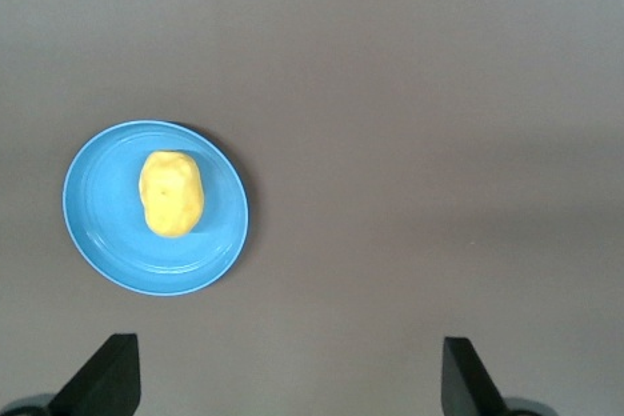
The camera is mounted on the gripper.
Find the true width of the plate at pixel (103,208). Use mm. 200mm
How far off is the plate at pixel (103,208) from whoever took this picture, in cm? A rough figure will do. Roughly 57cm.
